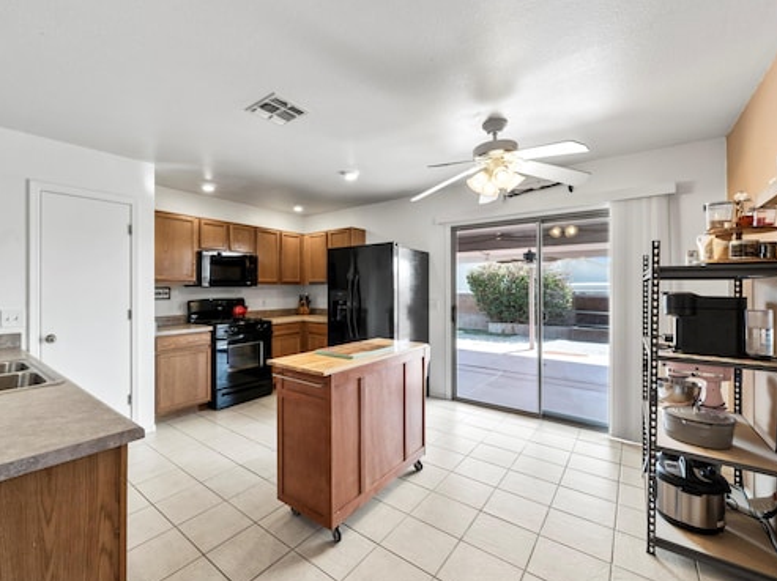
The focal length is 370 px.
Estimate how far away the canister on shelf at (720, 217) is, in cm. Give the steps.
Opposite edges: (704, 215), (736, 215)
Actual size: about 16.0 cm
Apparent size = 736 - 704 = 32 px
Depth = focal length * actual size / apparent size = 370 * 16.0 / 32 = 185.0 cm
